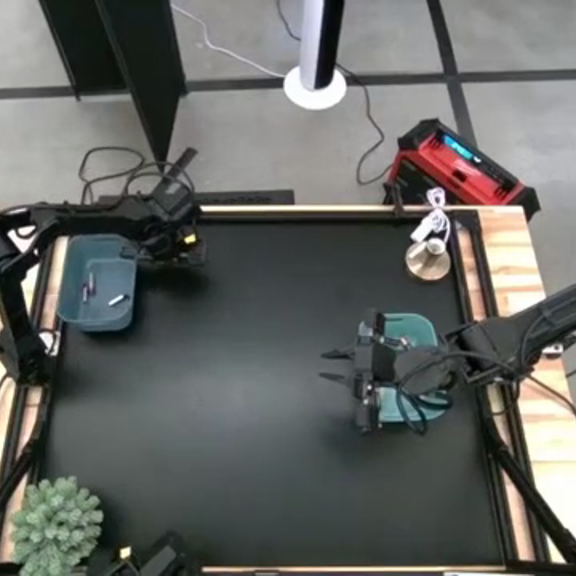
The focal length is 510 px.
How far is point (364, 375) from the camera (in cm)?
71.4
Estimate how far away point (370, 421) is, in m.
0.743
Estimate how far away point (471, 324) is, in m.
0.718
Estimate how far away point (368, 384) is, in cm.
71.2
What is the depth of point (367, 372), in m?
0.711
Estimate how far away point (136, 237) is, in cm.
89.4
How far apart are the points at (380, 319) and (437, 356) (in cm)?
14.5
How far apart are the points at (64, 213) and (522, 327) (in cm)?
67.1
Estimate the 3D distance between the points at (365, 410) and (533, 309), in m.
0.269
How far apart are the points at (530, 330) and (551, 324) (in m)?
0.027
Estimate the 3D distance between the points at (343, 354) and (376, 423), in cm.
11.8
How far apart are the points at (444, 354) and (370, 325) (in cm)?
14.9
